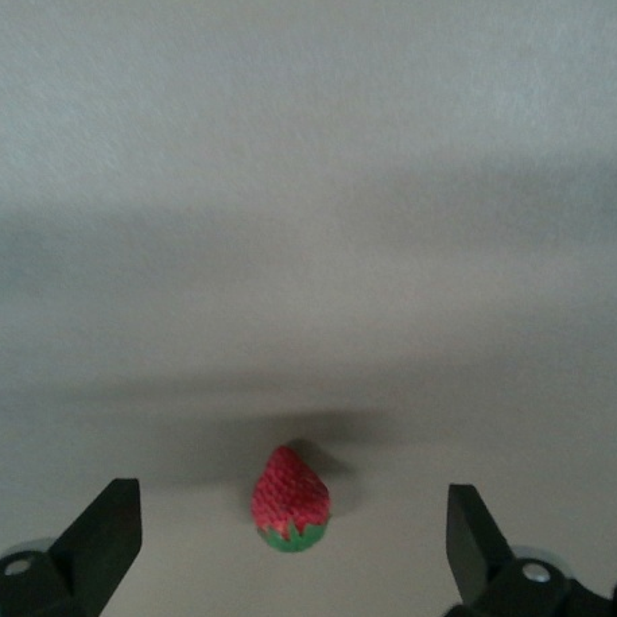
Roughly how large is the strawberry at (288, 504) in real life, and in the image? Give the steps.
Real span ≈ 3.2 cm
Edges: (261, 477), (320, 536)
Span in pixels = √((320 - 261)² + (536 - 477)²) = 83 px
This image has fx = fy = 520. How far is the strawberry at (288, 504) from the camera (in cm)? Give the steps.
Depth = focal length × real span / span in pixels = 520 × 3.2 / 83 = 20.0 cm
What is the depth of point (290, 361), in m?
0.206
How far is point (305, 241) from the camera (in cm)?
19.3
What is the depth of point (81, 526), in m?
0.121
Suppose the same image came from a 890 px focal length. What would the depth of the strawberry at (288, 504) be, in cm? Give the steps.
Depth = focal length × real span / span in pixels = 890 × 3.2 / 83 = 34.3 cm
